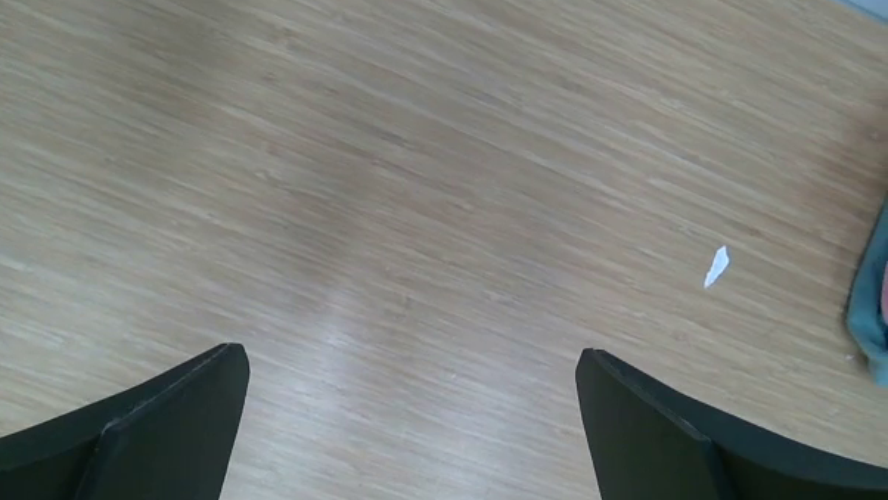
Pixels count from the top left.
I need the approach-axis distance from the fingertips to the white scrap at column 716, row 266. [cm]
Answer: about 17.5 cm
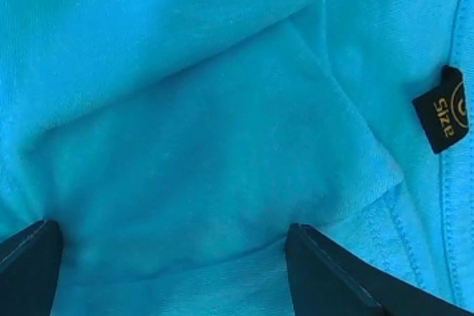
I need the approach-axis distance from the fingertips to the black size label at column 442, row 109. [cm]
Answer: about 1.8 cm
